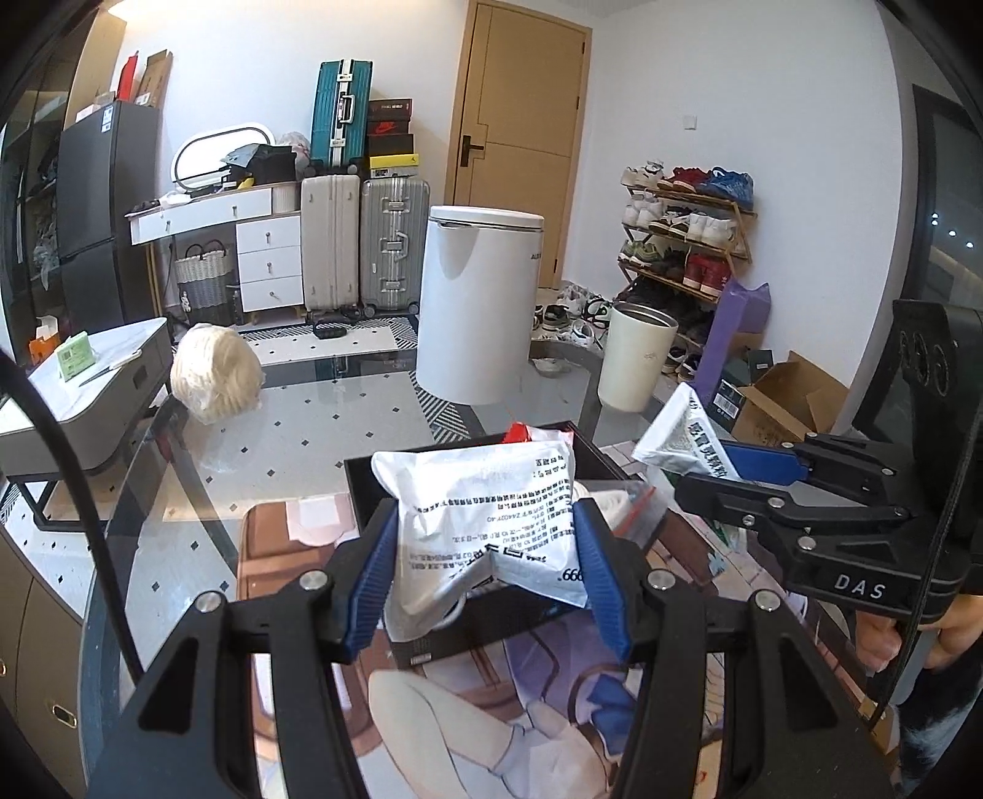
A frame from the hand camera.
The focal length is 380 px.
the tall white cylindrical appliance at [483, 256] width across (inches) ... 5.0
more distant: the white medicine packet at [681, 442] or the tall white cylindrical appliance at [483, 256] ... tall white cylindrical appliance
